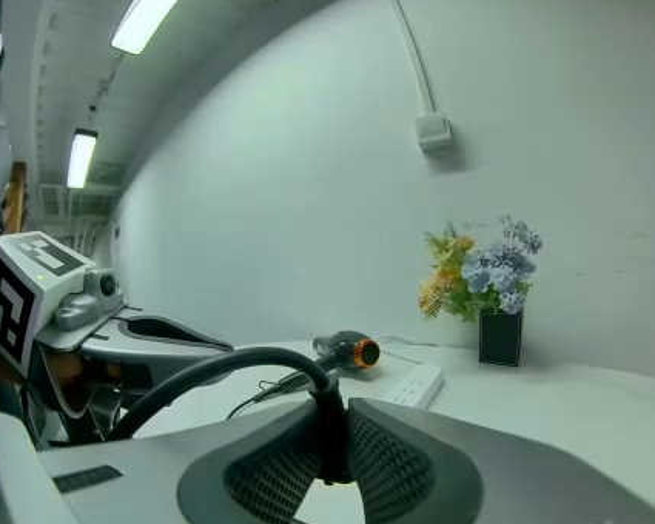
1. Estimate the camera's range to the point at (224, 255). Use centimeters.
Approximately 109.8cm
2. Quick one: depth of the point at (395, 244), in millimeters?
Approximately 663mm
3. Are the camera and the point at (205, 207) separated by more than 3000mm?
No
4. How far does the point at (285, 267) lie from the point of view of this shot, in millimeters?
Approximately 885mm
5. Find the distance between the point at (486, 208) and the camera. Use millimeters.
Approximately 532mm
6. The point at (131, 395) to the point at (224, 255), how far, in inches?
Approximately 41.7in
